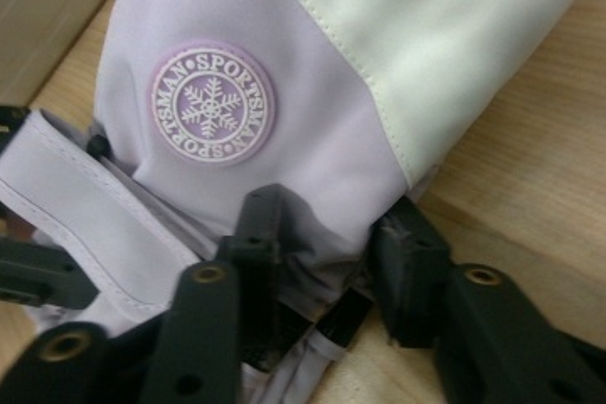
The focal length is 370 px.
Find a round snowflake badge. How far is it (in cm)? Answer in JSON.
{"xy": [212, 95], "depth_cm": 9.4}
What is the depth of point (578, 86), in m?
0.107
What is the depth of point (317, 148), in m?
0.094
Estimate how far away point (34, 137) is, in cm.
12.4
